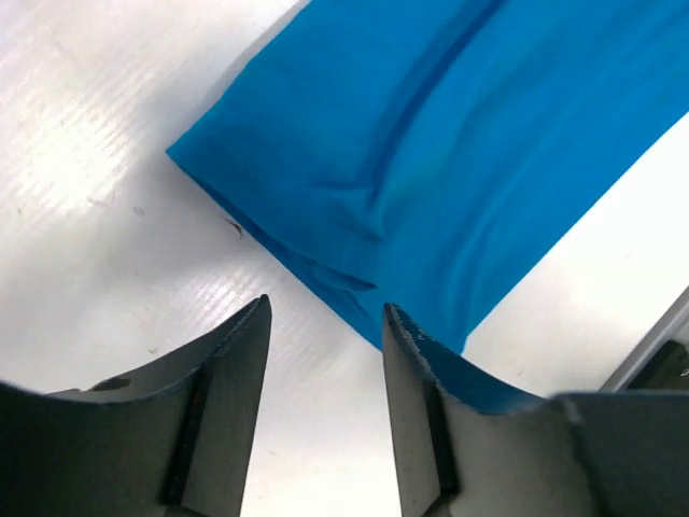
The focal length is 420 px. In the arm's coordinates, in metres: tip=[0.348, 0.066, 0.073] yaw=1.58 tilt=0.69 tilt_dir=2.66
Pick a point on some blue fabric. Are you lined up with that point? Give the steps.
Blue fabric: pixel (407, 148)
Where the gripper would land if lowered straight down: (285, 262)
Offset right in the picture ≈ 0.061 m
Offset up in the picture ≈ 0.054 m
Picture right, in the arm's axes = (cos(yaw), sin(yaw)) = (cos(1.58), sin(1.58)) = (-0.009, 1.000)
Picture up, in the arm's axes = (-sin(yaw), cos(yaw)) = (-1.000, -0.009)
Move = offset right · picture right + offset up · picture up = 0.061 · (-0.009, 1.000) + 0.054 · (-1.000, -0.009) = (-0.055, 0.061) m
Target = tip + move = (0.348, 0.066) + (-0.055, 0.061) = (0.293, 0.127) m
Length of the move = √((-0.055)² + 0.061²) = 0.082 m
Lined up (within 0.02 m)? 0.082 ≥ 0.02, so no
